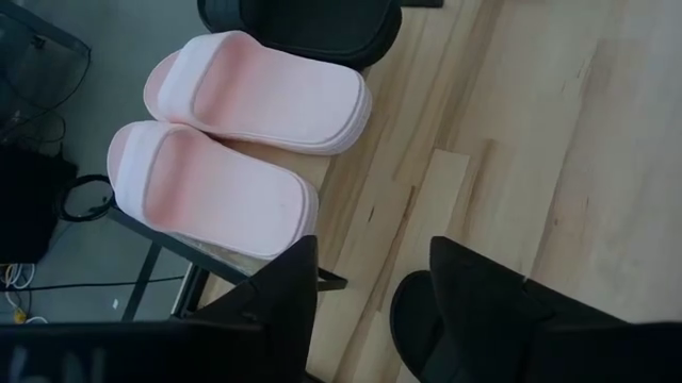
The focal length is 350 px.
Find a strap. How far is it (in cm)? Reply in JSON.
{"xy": [183, 80], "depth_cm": 29.6}
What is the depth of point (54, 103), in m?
2.22
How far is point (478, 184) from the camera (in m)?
0.39
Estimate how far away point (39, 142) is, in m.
2.19
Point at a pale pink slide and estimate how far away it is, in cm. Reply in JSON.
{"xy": [203, 192], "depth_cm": 30.0}
